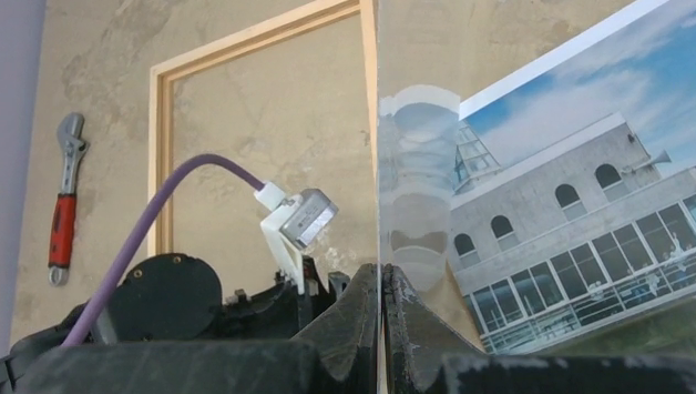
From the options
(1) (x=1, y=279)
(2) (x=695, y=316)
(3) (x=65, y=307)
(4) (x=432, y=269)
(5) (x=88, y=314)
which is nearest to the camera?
(5) (x=88, y=314)

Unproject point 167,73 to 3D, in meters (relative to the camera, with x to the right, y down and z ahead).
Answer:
(-0.239, -0.165, 0.662)

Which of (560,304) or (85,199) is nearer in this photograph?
(560,304)

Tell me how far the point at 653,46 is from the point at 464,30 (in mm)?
165

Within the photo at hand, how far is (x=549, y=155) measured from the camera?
0.396 metres

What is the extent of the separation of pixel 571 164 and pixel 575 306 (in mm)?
116

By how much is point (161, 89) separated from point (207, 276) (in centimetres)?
45.1

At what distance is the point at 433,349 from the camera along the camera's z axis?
0.261 feet

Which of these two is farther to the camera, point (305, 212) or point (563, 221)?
point (563, 221)

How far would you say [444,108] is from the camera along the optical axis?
453 millimetres

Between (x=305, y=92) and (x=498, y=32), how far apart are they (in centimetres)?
21.9

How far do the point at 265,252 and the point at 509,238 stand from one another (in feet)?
0.883

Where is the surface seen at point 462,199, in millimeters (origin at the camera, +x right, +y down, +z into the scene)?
(104, 2, 430)

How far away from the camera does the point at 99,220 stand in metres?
0.705

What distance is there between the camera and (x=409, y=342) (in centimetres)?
8.3

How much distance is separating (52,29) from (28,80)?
9.4 centimetres

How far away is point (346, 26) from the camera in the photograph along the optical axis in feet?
1.728

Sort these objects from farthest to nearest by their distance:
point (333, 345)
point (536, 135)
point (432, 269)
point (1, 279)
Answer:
point (1, 279) → point (432, 269) → point (536, 135) → point (333, 345)

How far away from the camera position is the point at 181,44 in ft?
2.184

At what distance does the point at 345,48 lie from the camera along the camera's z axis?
0.524 m

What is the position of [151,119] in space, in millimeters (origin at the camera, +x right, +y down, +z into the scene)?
(-256, -102, 652)

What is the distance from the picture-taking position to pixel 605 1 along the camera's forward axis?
39.1cm

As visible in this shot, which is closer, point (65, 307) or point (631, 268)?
point (631, 268)
